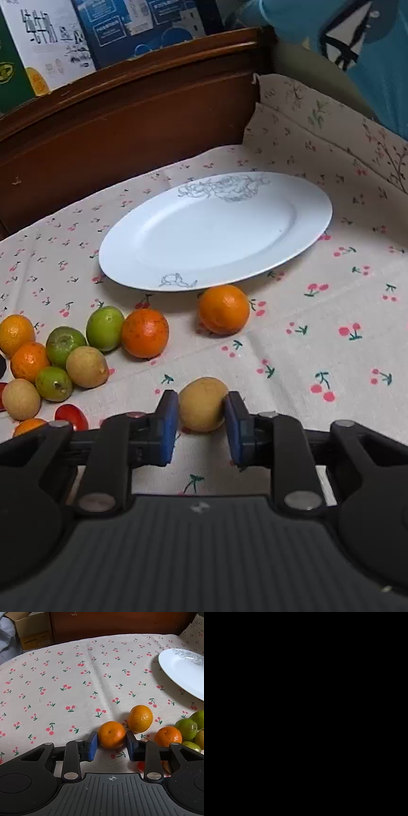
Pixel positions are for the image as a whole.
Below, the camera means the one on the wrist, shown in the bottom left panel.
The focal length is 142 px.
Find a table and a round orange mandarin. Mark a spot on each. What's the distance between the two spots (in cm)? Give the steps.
Table: at (55, 687), depth ~ 22.1 cm
Round orange mandarin: at (111, 734), depth ~ 14.8 cm
Difference in the image plane ~ 11.0 cm
Depth difference = 22.1 - 14.8 = 7.3 cm
Total distance = sqrt(difference in the image plane**2 + depth difference**2) = sqrt(11.0**2 + 7.3**2) = 13.2 cm
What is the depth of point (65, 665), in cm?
25.8
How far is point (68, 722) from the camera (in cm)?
18.0
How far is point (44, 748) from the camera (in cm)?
8.7
